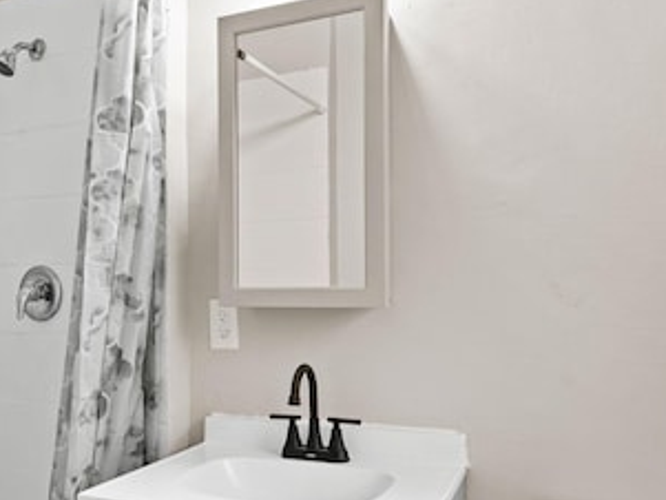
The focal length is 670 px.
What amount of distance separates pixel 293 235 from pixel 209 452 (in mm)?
585

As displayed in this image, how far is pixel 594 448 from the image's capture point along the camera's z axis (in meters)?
1.42

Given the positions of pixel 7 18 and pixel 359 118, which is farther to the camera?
pixel 7 18

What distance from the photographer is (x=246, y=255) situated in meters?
1.65

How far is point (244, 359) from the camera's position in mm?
1700

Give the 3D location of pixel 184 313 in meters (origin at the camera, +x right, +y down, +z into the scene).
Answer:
(-0.41, 0.17, 1.76)

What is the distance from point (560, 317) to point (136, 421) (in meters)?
1.02

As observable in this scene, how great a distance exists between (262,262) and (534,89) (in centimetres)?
72

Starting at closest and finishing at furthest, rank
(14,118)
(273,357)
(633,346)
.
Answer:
(633,346) < (273,357) < (14,118)

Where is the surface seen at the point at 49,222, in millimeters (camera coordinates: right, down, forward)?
(-890, -85, 2009)

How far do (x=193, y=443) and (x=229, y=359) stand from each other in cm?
26

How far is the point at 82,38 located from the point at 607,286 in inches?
64.1

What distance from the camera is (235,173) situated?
1.67 metres

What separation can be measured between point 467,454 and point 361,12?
1033 mm

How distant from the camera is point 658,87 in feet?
4.72

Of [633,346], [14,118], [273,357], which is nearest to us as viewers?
[633,346]

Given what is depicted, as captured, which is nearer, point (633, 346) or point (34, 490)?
point (633, 346)

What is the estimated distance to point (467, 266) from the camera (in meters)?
1.54

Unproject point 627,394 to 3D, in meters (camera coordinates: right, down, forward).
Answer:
(0.59, 0.30, 1.41)

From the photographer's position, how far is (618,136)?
4.79 ft

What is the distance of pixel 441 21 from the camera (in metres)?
1.60

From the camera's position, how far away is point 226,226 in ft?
5.42

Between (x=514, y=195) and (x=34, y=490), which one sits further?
(x=34, y=490)
